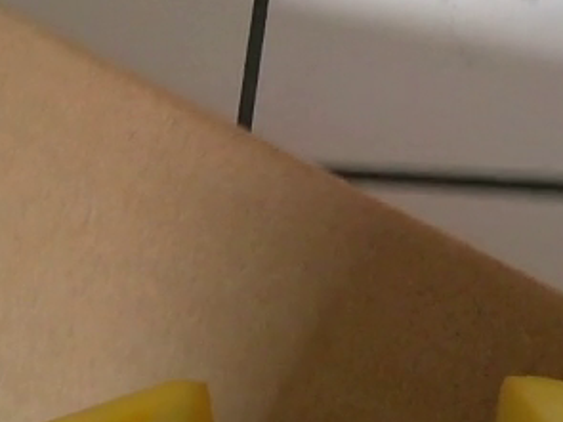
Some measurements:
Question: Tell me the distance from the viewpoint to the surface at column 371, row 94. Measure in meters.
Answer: The camera is 0.162 m from the surface at column 371, row 94.

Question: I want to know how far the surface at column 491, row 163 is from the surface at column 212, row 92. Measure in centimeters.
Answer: approx 6.8 cm

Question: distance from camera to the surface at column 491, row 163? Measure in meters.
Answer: Looks like 0.149 m.

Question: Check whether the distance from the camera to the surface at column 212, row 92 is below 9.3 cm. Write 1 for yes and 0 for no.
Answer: 0

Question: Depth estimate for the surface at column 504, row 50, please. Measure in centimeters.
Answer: 15.1 cm from the camera.

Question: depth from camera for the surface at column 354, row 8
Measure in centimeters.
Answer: It's about 16.7 cm away.

